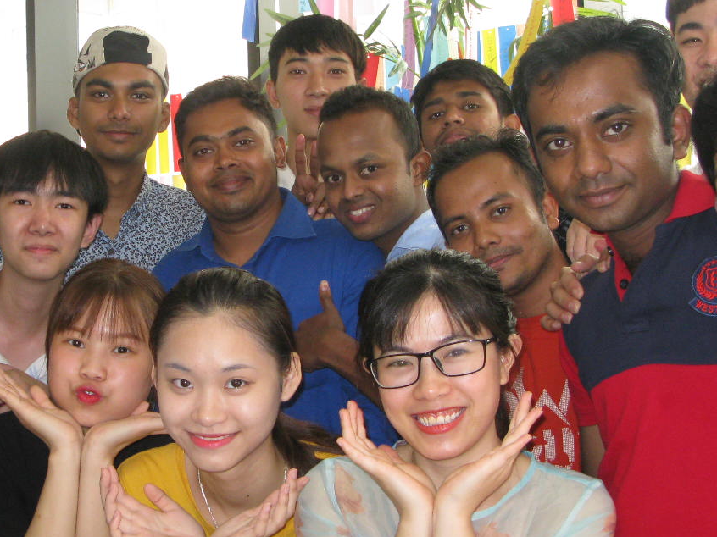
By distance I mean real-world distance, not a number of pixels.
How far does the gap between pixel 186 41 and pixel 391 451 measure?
14.0ft

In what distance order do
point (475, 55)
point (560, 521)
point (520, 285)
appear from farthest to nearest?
1. point (475, 55)
2. point (520, 285)
3. point (560, 521)

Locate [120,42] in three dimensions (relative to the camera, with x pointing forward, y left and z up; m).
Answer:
(2.80, 0.67, 0.64)

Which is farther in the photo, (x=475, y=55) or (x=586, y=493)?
(x=475, y=55)

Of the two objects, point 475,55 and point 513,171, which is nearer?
point 513,171

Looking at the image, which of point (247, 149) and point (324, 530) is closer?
point (324, 530)

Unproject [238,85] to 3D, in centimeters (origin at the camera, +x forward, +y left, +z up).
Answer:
(249, 30, 45)

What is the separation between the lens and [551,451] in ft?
6.13

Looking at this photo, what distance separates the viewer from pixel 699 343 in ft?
4.96

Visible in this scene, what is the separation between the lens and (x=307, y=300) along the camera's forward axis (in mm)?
2246

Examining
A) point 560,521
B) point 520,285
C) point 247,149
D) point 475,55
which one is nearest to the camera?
point 560,521

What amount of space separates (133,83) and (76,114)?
22 cm

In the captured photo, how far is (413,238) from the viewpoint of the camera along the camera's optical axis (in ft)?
7.54

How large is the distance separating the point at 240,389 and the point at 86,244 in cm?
92

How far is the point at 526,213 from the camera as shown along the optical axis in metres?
2.02

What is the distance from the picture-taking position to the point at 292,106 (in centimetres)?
300

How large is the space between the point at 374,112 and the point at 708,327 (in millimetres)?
1047

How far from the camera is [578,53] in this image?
5.70ft

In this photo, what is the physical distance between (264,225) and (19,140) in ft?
2.01

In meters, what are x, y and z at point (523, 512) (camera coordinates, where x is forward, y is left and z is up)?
(1.44, -0.23, -0.34)

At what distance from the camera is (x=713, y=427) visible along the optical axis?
148 centimetres

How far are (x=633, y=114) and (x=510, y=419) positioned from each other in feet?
1.78

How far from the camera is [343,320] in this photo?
2189 millimetres
